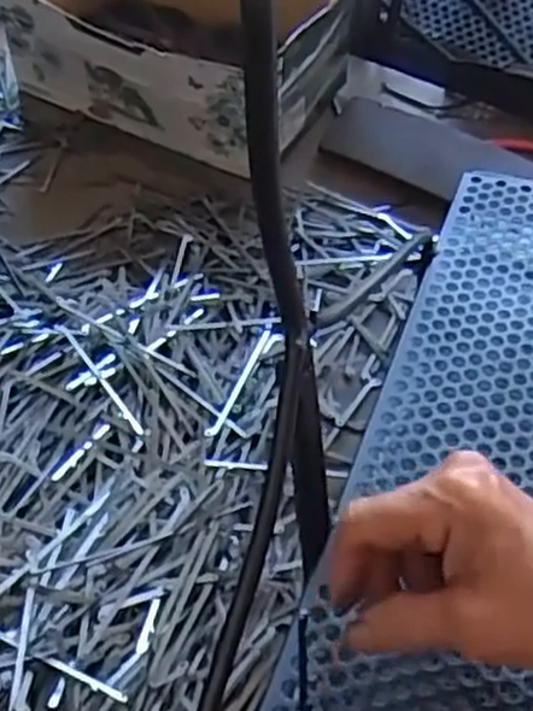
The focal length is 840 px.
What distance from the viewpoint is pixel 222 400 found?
0.552 meters

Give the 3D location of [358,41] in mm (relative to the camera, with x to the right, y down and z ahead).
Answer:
(95, -323, 842)

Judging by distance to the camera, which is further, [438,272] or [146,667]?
[438,272]

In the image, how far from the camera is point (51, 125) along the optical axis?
769 mm

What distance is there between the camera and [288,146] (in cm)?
72.1

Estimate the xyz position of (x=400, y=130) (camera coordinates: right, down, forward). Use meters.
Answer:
(0.117, -0.197, 0.724)

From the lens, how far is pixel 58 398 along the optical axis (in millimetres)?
548

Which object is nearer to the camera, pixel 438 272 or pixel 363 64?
pixel 438 272

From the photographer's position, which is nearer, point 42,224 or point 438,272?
point 438,272

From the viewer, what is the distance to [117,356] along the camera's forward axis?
0.553 meters

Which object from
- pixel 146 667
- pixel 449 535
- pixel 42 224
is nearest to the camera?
pixel 449 535

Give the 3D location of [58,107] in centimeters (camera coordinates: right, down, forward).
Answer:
(-20.0, -23.9, 78.7)

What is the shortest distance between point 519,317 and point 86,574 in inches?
11.53

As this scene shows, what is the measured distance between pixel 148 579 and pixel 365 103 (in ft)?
1.561

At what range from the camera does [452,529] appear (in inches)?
12.95

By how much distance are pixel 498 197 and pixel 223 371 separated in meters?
0.228

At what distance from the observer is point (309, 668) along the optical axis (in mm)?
391

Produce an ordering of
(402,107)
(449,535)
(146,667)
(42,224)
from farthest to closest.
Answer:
(402,107), (42,224), (146,667), (449,535)

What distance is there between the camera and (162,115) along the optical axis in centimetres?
70.6

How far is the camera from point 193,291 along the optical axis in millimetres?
612

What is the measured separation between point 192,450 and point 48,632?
0.140 m

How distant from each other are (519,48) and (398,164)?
0.217 metres

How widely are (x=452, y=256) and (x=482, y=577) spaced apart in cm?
27.5
